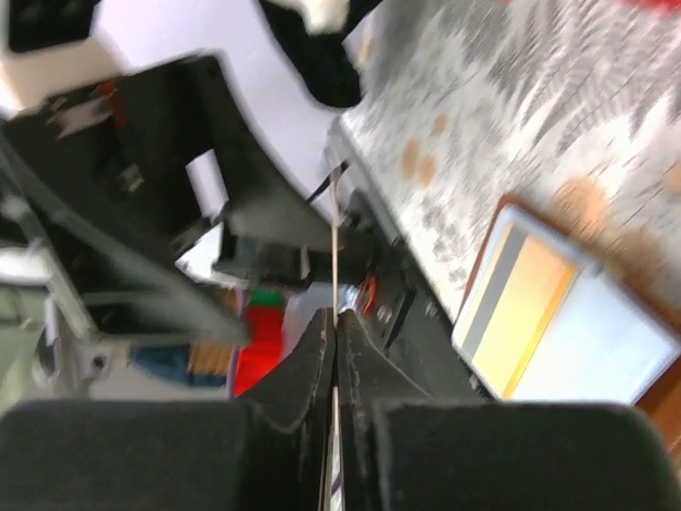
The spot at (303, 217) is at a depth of 9.6 inches.
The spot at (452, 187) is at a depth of 13.5 inches.
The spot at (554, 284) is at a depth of 8.9 inches.
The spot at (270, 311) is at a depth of 35.0 inches.
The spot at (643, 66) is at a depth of 7.9 inches.
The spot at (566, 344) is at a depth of 8.4 inches.
